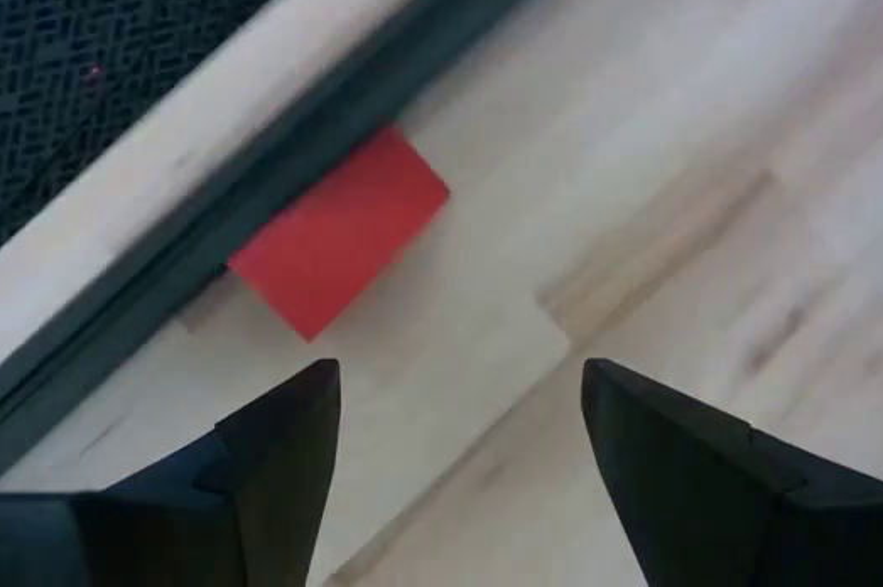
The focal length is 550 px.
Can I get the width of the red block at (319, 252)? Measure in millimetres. roughly 29 millimetres
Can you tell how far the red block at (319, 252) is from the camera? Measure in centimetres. About 14.9 centimetres from the camera.
